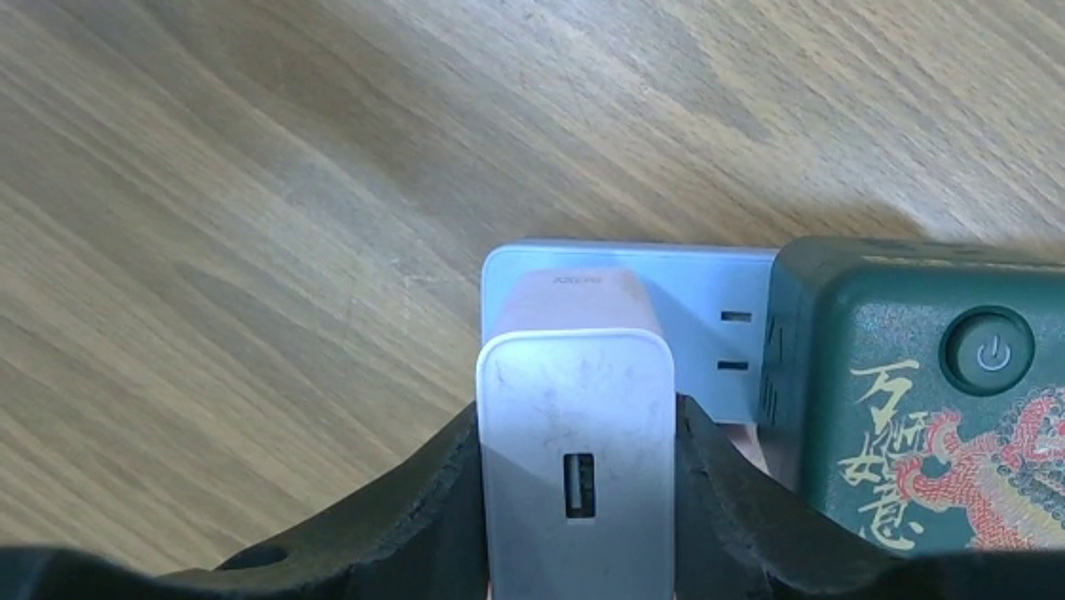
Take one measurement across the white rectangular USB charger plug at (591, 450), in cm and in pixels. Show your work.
True span: about 3.1 cm
Endpoints: (483, 450), (672, 450)
Span in pixels = 672 - 483 = 189 px
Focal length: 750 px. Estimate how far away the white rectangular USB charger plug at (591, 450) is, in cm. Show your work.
Depth = focal length * true span / span in pixels = 750 * 3.1 / 189 = 12.3 cm
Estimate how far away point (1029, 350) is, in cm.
12.5
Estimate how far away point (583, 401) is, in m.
0.119
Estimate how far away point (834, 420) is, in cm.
13.1
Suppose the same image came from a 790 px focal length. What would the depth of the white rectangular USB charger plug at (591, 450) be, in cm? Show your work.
Depth = focal length * true span / span in pixels = 790 * 3.1 / 189 = 13.0 cm
